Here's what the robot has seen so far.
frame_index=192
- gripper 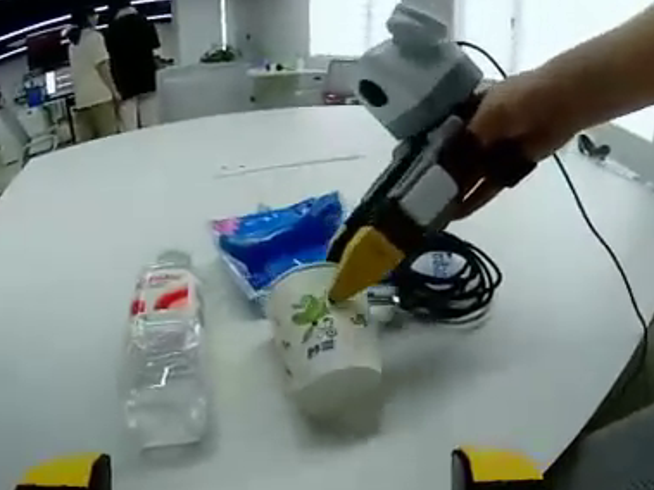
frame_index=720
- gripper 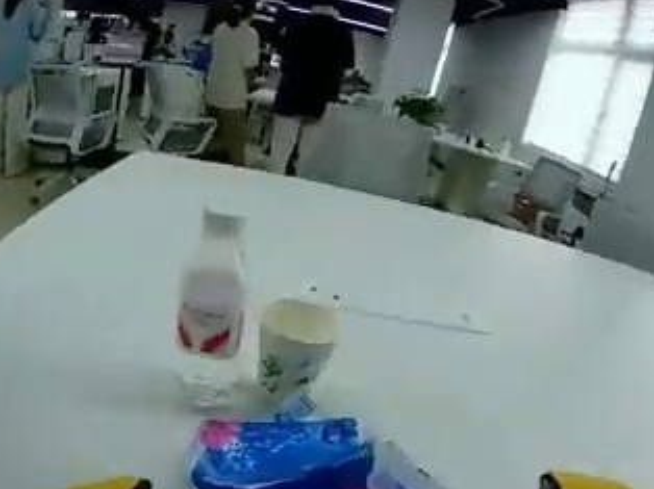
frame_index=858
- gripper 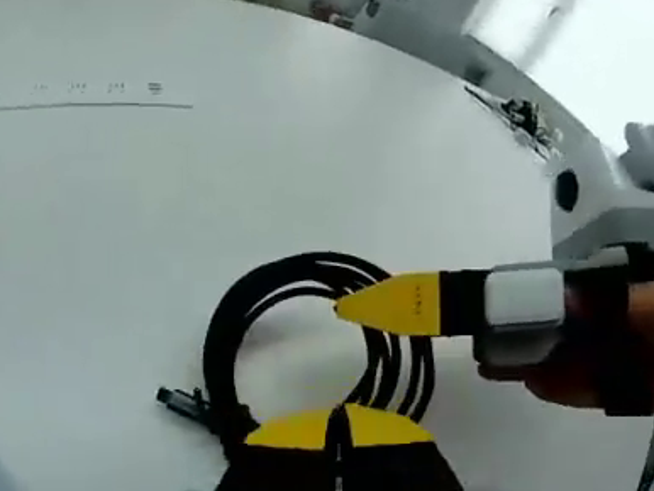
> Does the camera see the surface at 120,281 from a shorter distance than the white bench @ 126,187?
yes
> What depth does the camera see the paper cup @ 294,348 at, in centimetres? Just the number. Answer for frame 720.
35.1
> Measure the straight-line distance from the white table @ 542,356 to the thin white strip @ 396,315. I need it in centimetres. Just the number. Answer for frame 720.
22.7
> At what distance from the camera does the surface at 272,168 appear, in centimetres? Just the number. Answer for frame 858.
29.9
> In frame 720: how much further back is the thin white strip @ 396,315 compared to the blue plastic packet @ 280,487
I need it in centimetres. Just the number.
33.0
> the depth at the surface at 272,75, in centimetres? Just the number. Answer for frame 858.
43.9
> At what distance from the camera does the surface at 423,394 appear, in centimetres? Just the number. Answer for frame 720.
44.2
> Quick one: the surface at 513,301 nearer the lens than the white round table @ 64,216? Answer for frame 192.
yes
